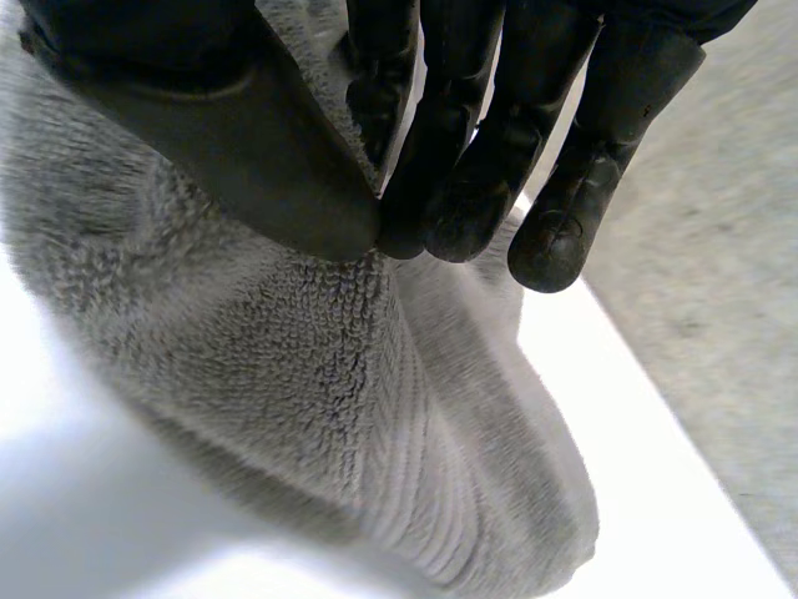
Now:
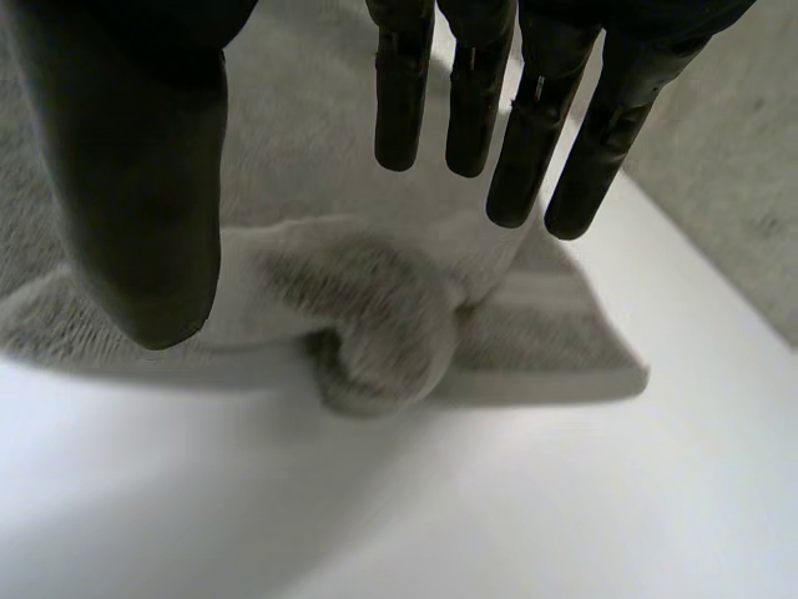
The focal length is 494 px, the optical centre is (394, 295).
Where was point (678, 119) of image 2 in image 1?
[620, 211]
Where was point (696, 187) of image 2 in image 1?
[628, 278]
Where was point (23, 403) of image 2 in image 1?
out of view
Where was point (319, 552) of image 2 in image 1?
out of view
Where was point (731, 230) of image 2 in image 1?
[654, 325]
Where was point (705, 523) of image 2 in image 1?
out of view
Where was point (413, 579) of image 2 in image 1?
out of view
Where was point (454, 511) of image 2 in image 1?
out of view
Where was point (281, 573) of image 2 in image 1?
out of view
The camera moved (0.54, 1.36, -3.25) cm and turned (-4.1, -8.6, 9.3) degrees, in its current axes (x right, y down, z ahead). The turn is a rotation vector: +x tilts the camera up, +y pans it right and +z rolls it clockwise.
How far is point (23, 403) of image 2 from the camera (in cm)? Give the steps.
Same point in image 1: out of view, so can't triangulate
Depth by eye ≈ 15.7 cm
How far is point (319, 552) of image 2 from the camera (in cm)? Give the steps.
Same point in image 1: out of view, so can't triangulate
Depth by eye ≈ 17.2 cm
